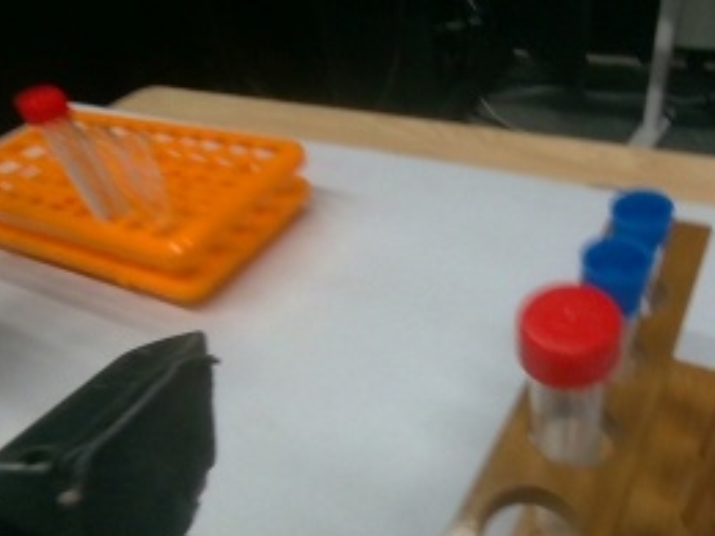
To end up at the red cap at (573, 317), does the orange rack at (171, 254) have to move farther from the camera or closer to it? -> closer
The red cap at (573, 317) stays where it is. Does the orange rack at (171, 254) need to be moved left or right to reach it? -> right
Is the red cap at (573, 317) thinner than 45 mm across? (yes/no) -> yes
